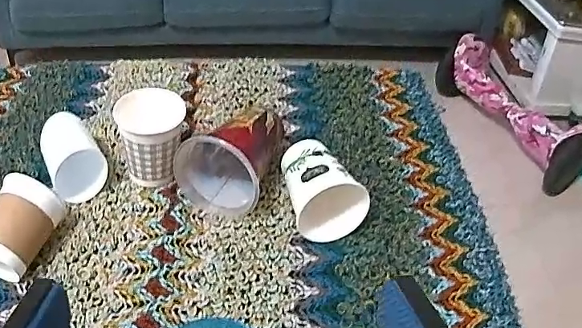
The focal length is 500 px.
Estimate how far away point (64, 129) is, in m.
0.493
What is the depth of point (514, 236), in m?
1.233
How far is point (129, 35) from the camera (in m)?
1.685
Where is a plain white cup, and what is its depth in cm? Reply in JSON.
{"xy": [73, 159], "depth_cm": 46.9}
